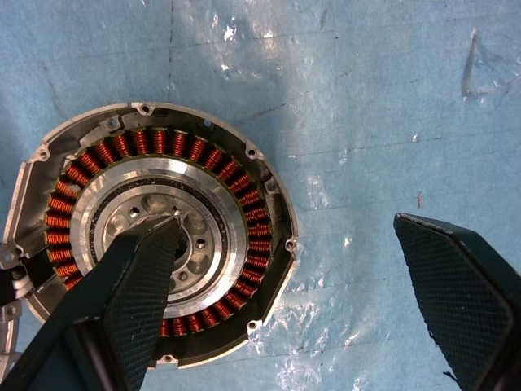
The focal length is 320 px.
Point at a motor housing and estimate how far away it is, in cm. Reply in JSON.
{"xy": [277, 230], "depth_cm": 11.9}
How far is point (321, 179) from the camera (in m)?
0.133
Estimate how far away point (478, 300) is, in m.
0.066
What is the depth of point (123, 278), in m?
0.066
